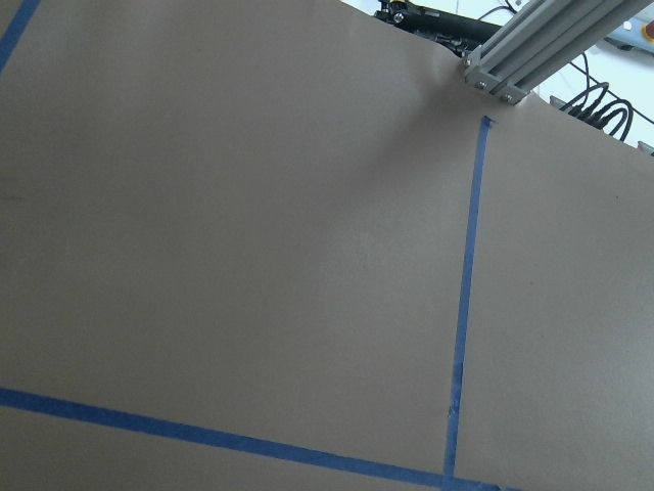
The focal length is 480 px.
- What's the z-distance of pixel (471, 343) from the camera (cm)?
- 40.7 centimetres.
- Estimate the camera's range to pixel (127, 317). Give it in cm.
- 31.6 centimetres.
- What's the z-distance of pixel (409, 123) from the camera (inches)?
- 17.6 inches.
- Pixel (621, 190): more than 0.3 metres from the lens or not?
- Yes.
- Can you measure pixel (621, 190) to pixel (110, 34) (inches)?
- 21.1 inches.
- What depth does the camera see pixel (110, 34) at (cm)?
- 36.2 centimetres.
